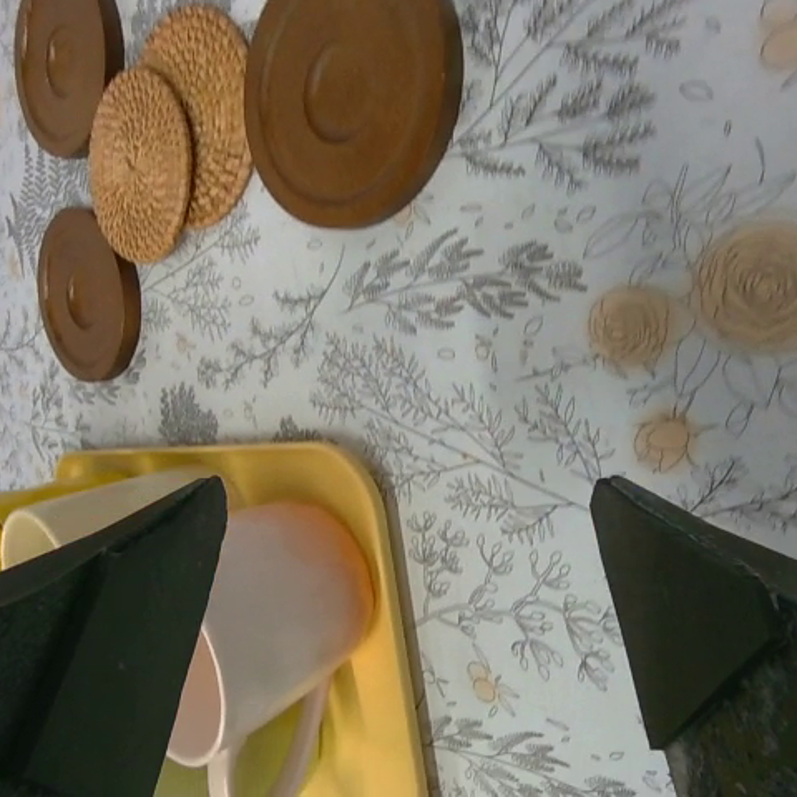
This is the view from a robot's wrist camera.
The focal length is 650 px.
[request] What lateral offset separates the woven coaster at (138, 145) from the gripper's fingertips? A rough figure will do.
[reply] left: 0.14 meters
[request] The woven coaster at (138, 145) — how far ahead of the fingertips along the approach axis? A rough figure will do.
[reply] 0.24 meters
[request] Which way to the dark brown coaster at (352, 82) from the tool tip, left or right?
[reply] left
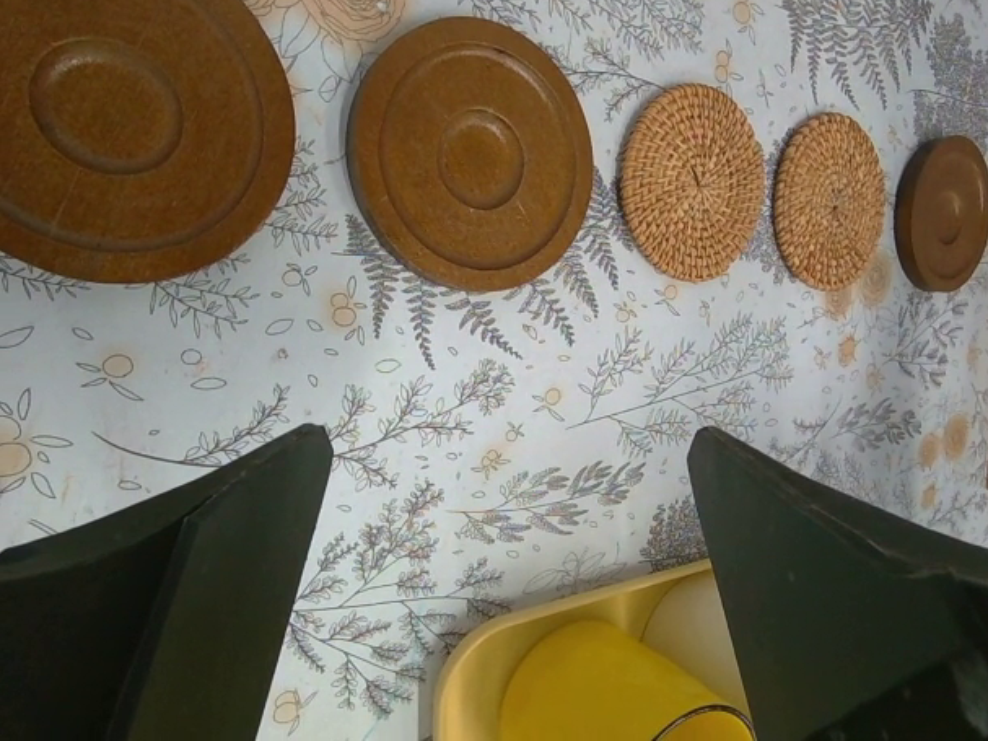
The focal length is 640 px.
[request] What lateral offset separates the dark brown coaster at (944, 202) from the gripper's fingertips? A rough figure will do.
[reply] right: 0.30 meters
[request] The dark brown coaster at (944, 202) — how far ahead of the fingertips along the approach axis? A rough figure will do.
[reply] 0.29 meters
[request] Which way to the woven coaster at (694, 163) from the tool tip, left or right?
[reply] right
